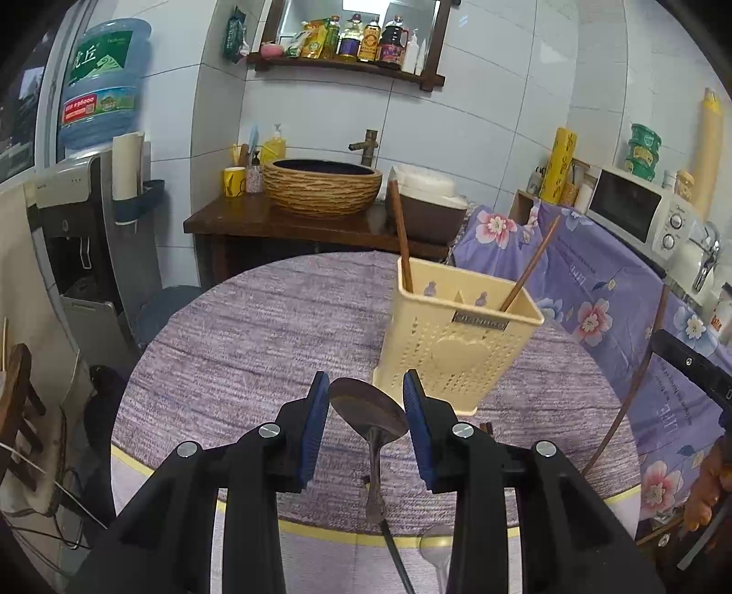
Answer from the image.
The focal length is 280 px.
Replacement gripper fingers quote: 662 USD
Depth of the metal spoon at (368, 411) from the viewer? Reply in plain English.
120 mm from the camera.
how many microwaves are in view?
just one
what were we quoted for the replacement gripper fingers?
The quote for the replacement gripper fingers was 662 USD.
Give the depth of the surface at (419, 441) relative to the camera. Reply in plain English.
Approximately 83 mm.
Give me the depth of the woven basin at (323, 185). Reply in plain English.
685 mm, roughly.
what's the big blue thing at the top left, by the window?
It's a large water bottle sitting on a dispenser.
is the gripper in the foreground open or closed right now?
open
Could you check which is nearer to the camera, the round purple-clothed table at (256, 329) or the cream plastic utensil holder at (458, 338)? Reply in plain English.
I'd say the cream plastic utensil holder.
